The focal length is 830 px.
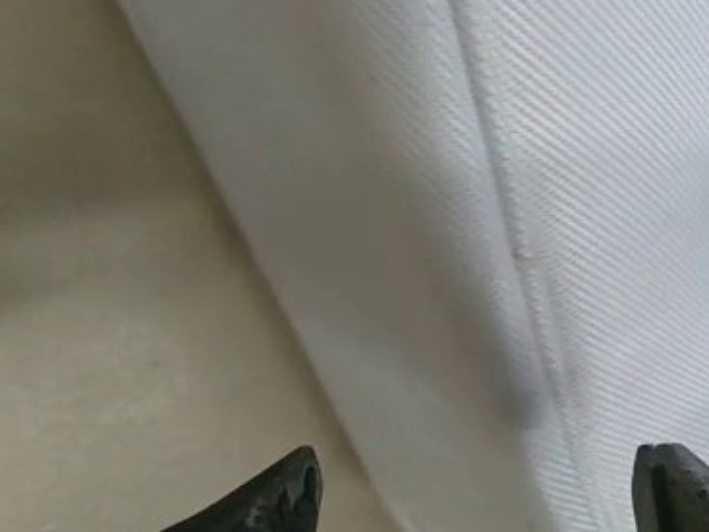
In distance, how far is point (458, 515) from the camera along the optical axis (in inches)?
7.97

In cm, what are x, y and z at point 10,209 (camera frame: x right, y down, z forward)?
(-6.7, -1.1, 18.7)

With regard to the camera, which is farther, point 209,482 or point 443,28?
point 209,482

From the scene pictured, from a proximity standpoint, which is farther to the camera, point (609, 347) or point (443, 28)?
point (609, 347)

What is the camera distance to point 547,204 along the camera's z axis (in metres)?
0.143

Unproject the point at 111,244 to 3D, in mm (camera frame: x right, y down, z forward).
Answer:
(-52, -4, 199)

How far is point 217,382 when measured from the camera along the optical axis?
0.722ft

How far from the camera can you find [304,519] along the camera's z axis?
137 mm

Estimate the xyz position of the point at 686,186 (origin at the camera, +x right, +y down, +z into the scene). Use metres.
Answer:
(0.070, -0.017, 0.168)

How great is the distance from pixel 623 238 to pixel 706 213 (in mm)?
34

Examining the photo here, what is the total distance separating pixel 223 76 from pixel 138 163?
1.53 inches

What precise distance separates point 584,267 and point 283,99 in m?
0.063

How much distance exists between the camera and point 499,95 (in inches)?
5.22

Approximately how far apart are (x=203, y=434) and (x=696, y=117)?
0.466 feet

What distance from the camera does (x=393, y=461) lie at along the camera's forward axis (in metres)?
0.216

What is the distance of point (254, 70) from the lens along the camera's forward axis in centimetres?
16.1

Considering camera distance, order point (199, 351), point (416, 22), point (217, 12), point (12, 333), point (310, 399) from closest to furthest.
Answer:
1. point (416, 22)
2. point (217, 12)
3. point (12, 333)
4. point (199, 351)
5. point (310, 399)

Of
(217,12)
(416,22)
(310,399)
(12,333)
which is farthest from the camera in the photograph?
(310,399)

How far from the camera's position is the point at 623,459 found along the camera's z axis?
0.573ft

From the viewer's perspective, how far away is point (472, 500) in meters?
0.192

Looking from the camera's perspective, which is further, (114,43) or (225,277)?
(225,277)

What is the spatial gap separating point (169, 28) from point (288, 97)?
34mm

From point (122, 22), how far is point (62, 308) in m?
0.062
